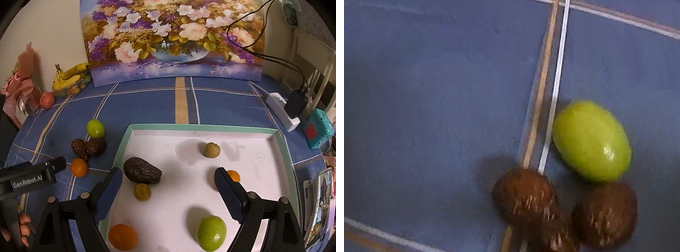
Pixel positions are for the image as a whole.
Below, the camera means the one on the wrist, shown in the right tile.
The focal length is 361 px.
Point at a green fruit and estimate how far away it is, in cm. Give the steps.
Position in the image: (592, 141)
Edge pixels: (562, 107), (620, 176)
Span in pixels = √((620 - 562)² + (176 - 107)²) = 90 px
True span ≈ 5.0 cm
Depth = focal length × true span / span in pixels = 361 × 5.0 / 90 = 20.1 cm
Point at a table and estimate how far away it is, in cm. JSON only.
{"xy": [354, 126], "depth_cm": 22.3}
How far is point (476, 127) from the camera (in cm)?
22.0
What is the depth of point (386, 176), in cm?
20.7
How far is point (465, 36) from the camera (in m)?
0.255
